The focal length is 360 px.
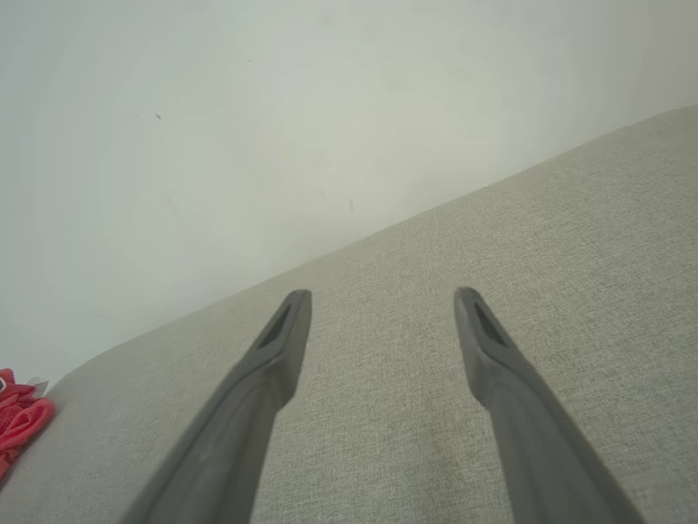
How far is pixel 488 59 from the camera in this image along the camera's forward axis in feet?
1.561

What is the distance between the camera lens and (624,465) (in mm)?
129

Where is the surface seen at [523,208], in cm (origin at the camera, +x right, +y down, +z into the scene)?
(16.4, -5.1, 31.8)

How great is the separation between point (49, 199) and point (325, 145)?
49.4 cm

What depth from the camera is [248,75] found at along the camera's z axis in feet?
1.749

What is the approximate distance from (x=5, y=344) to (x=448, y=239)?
104.1cm

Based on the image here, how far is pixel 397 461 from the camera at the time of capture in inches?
7.22

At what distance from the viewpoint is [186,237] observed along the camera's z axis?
0.671 meters

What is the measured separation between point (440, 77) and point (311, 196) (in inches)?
10.37

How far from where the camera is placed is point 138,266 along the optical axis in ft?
2.338

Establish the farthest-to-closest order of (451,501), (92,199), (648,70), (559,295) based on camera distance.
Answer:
1. (92,199)
2. (648,70)
3. (559,295)
4. (451,501)

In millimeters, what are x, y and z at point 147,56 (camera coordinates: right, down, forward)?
(-276, -284, 539)

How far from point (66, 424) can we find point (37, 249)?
1.436 ft

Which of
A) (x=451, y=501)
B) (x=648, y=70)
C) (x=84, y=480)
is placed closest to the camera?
(x=451, y=501)

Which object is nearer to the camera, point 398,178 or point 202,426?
point 202,426

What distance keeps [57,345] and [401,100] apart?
89.6 cm

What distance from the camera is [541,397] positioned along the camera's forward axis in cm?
6.4

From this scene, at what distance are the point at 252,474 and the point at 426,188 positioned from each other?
1.797ft

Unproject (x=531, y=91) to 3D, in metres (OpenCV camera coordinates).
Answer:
(0.257, -0.242, 0.483)

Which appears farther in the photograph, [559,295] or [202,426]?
[559,295]

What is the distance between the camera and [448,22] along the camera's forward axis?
1.528 feet

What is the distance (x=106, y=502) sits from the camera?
280mm

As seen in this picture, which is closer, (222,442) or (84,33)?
(222,442)
